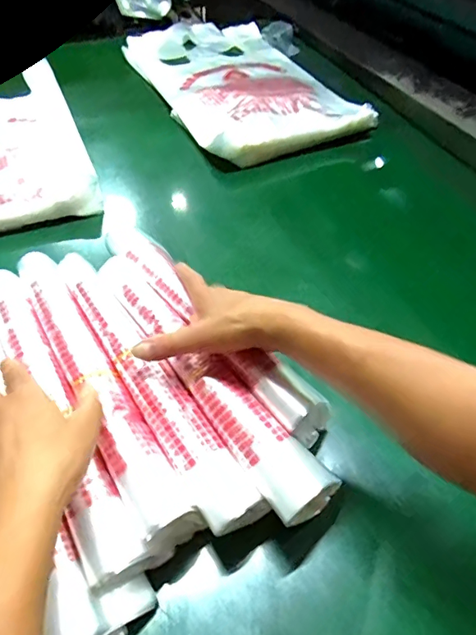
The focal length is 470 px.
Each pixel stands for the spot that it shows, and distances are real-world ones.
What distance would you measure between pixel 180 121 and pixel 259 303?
53.4 centimetres

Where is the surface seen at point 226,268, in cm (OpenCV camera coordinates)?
(-1.5, -6.3, 61.1)

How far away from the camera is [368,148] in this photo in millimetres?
822

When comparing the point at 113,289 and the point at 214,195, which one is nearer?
the point at 113,289

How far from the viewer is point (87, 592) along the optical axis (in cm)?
32.0

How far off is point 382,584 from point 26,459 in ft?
0.930

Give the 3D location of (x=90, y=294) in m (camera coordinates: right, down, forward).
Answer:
(-0.143, -0.022, 0.458)

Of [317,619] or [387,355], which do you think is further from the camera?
[317,619]

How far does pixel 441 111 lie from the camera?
76.5cm

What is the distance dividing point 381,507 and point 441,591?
7.3cm

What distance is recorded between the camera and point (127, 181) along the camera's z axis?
0.718 metres

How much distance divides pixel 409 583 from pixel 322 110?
2.345 feet

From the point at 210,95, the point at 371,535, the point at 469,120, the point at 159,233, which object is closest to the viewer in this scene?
the point at 371,535

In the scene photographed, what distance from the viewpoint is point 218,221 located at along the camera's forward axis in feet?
2.133

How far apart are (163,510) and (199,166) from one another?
0.544 meters

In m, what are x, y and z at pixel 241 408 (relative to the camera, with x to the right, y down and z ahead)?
(0.003, 0.075, 0.390)

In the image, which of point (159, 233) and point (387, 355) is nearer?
point (387, 355)

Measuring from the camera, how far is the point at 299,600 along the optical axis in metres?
0.359

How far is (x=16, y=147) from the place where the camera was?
2.398 ft

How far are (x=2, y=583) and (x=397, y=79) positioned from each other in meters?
0.901

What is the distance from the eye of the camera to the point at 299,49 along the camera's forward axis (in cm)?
101.9

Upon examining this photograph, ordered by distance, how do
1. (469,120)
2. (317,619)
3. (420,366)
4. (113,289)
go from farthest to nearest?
(469,120)
(113,289)
(317,619)
(420,366)

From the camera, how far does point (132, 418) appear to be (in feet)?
1.275
